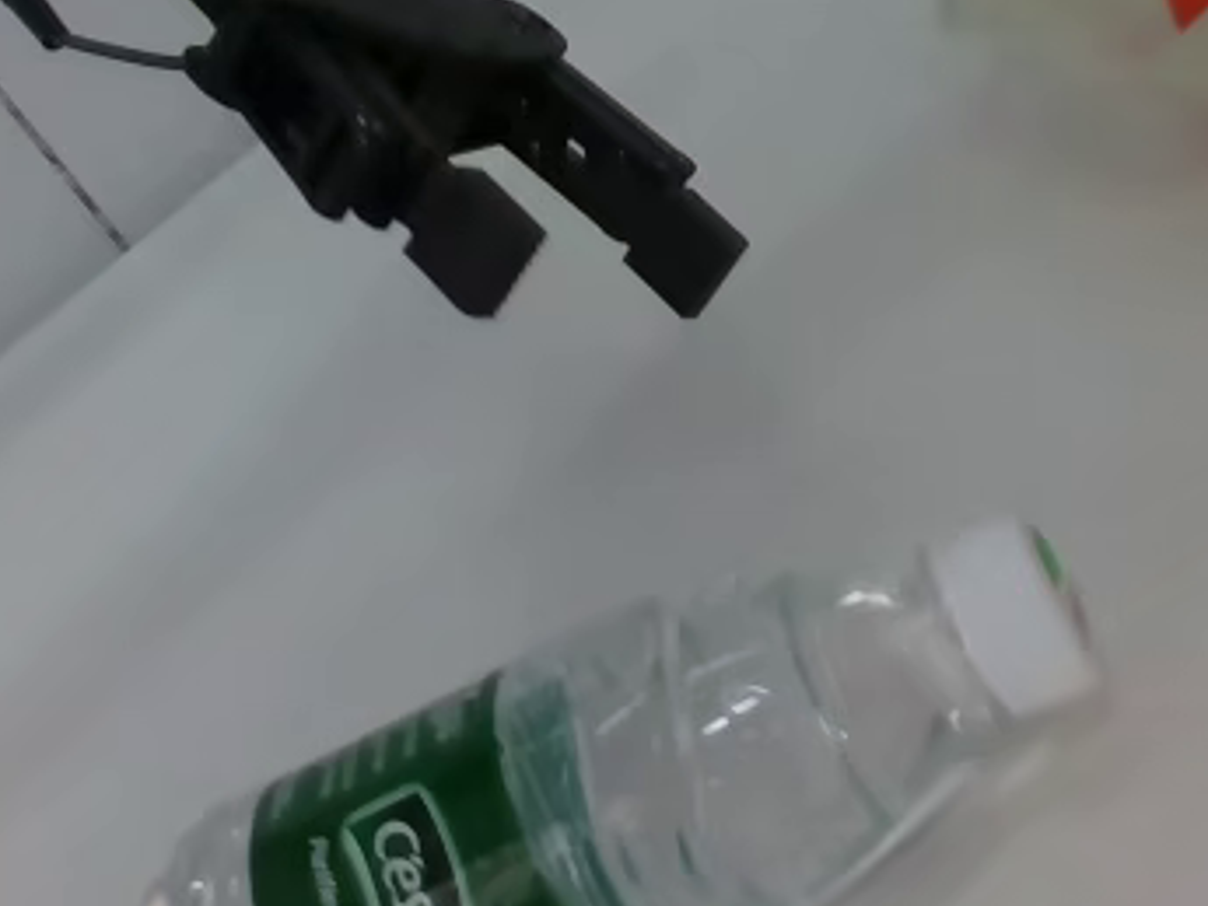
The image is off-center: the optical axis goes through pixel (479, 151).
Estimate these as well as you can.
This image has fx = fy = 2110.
Query: Could you estimate the x, y, z coordinates of the bottle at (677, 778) relative to the camera? I'd like them in centimeters, and the axes are x right, y up, z backward.
Result: (3.3, -10.5, -35.8)
